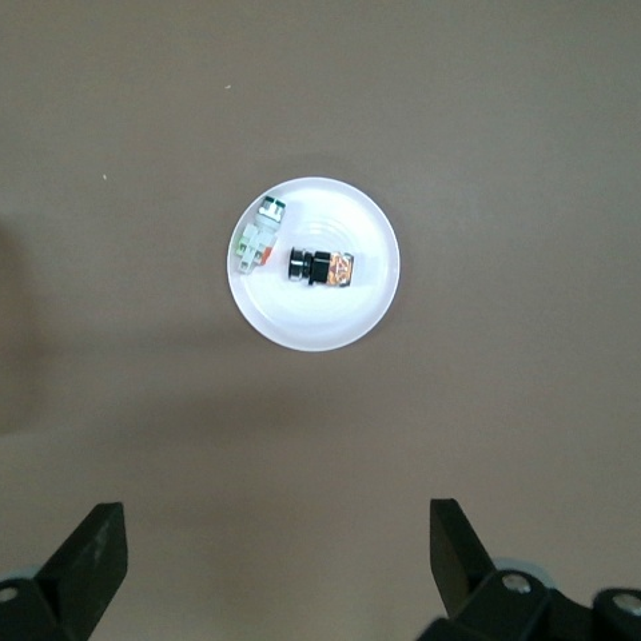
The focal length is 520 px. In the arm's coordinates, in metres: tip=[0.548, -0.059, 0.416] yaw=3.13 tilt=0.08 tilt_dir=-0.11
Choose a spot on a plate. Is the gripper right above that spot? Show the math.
Plate: pixel (330, 217)
Going straight down, the gripper lands at: (326, 336)
Offset right in the image ≈ 0.007 m
Offset up in the image ≈ 0.129 m
Image right, in the arm's axes = (cos(yaw), sin(yaw)) = (cos(3.13), sin(3.13)) = (-1.000, 0.012)
Image up, in the arm's axes = (-sin(yaw), cos(yaw)) = (-0.012, -1.000)
Move = offset right × image right + offset up × image up = 0.007 × (-1.000, 0.012) + 0.129 × (-0.012, -1.000) = (-0.009, -0.129) m
Target = tip + move = (0.548, -0.059) + (-0.009, -0.129) = (0.539, -0.188) m
Distance to move = √((-0.009)² + (-0.129)²) = 0.129 m
Lined up (within 0.02 m)? 0.129 ≥ 0.02, so no
